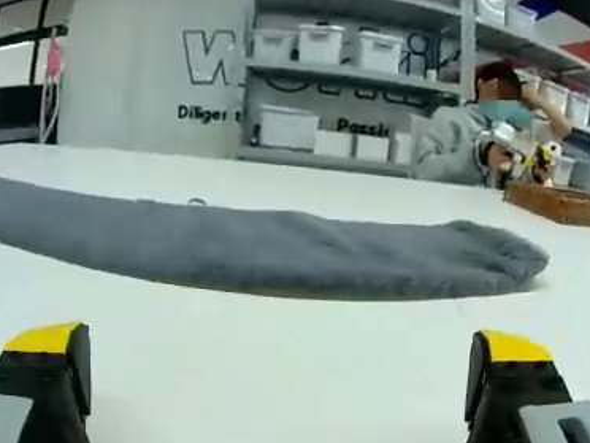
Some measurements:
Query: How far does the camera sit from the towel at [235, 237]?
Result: The depth is 29.4 cm.
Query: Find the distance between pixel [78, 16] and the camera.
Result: Its depth is about 208.0 cm.
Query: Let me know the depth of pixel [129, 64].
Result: About 230.1 cm.
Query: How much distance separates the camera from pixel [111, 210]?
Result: The depth is 30.3 cm.
